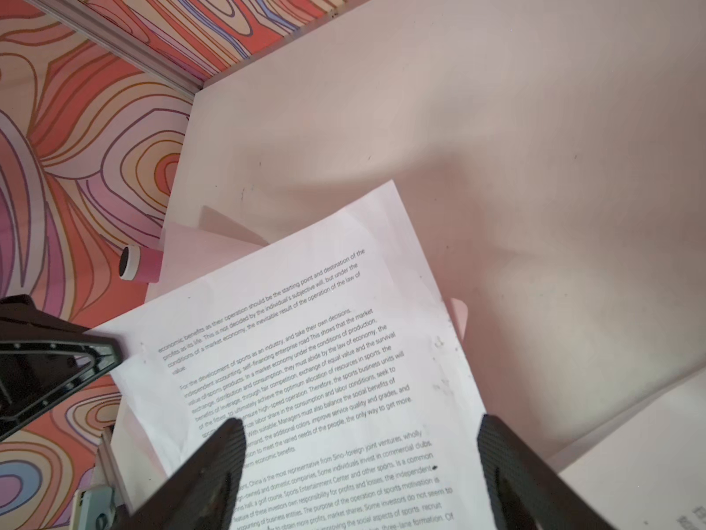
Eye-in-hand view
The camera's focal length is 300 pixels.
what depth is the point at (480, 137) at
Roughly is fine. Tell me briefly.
The camera depth at the point at (480, 137) is 21 cm.
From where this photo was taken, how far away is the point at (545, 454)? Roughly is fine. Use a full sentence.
In camera coordinates, the point at (545, 454) has a depth of 16 cm.
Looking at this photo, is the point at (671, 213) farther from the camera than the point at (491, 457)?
yes
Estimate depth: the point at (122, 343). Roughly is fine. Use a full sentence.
The point at (122, 343) has a depth from the camera of 19 cm.
